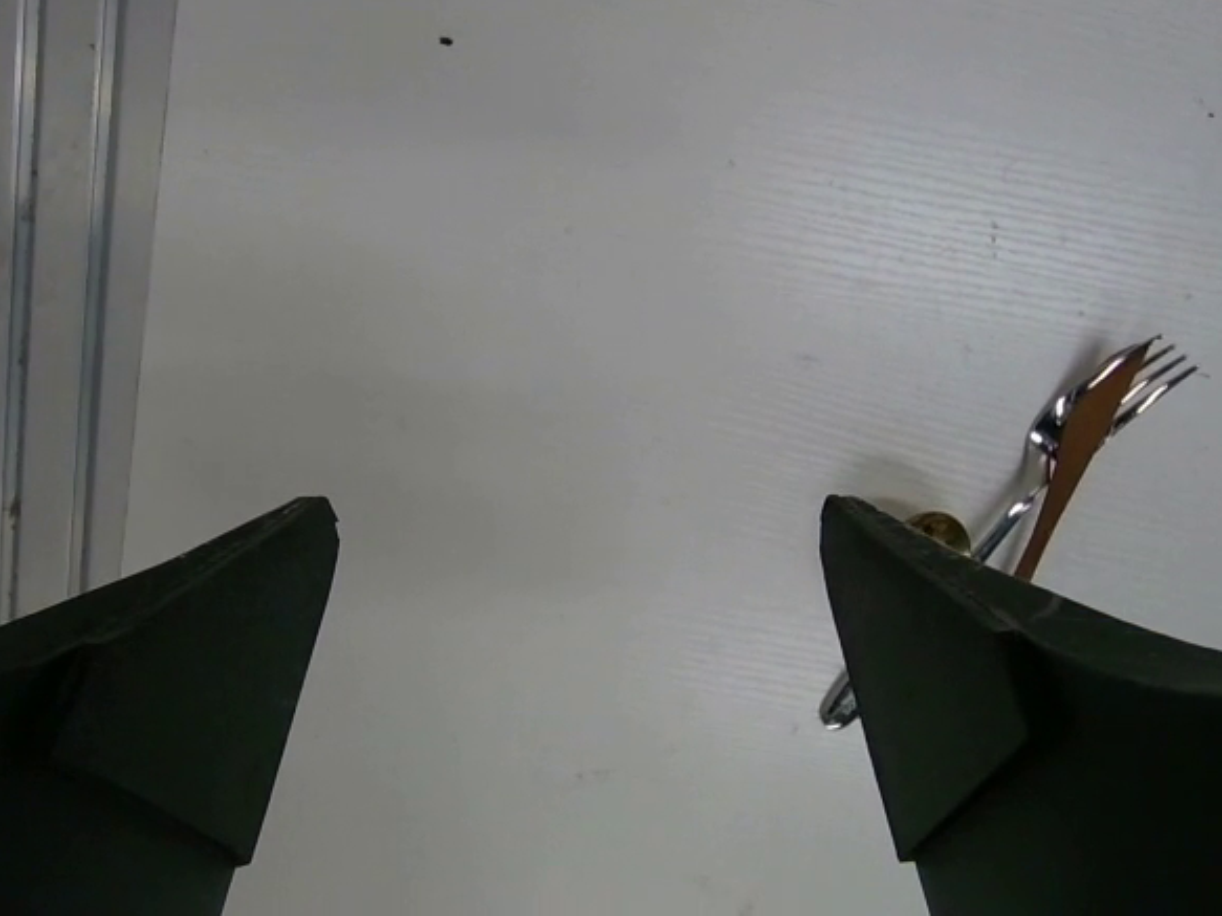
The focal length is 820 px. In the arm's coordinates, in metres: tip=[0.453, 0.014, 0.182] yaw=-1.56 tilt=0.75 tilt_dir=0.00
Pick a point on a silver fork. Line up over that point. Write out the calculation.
Silver fork: pixel (1153, 382)
Going straight down, the gripper lands at: (586, 409)
Offset right in the image ≈ 0.217 m
Offset up in the image ≈ 0.008 m
Image right, in the arm's axes = (cos(yaw), sin(yaw)) = (cos(-1.56), sin(-1.56)) = (0.011, -1.000)
Image up, in the arm's axes = (-sin(yaw), cos(yaw)) = (1.000, 0.011)
Move = offset right * image right + offset up * image up = 0.217 * (0.011, -1.000) + 0.008 * (1.000, 0.011) = (0.010, -0.217) m
Target = tip + move = (0.453, 0.014) + (0.010, -0.217) = (0.463, -0.203) m
Length of the move = sqrt(0.010^2 + (-0.217)^2) = 0.217 m
Lined up to begin with (within 0.02 m)? 0.217 >= 0.02, so no
